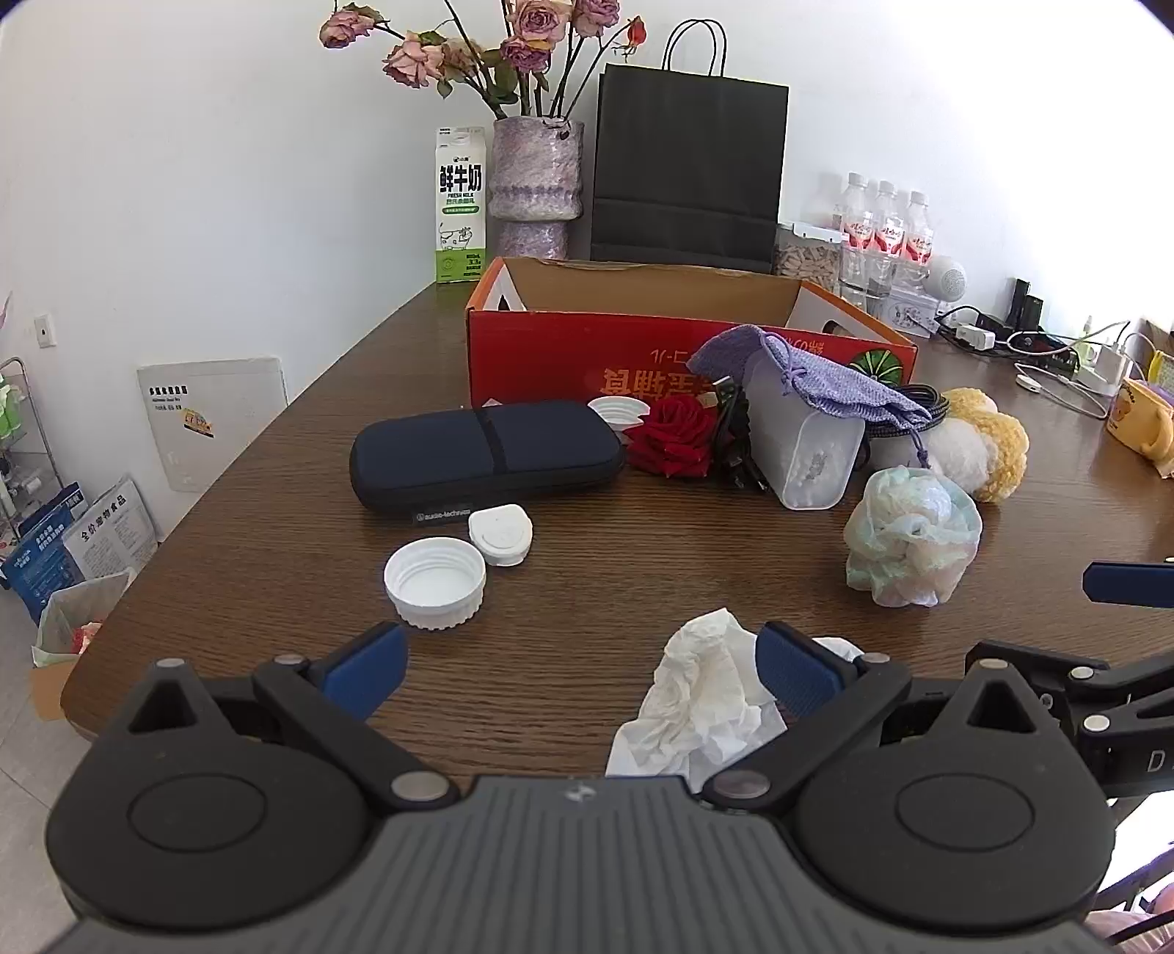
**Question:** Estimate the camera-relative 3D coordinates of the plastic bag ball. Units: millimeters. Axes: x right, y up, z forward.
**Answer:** 134, -18, 192

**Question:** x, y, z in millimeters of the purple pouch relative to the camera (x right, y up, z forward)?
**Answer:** 111, 59, 251

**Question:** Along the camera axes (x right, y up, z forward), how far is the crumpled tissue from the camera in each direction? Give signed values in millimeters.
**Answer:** 39, -66, 163

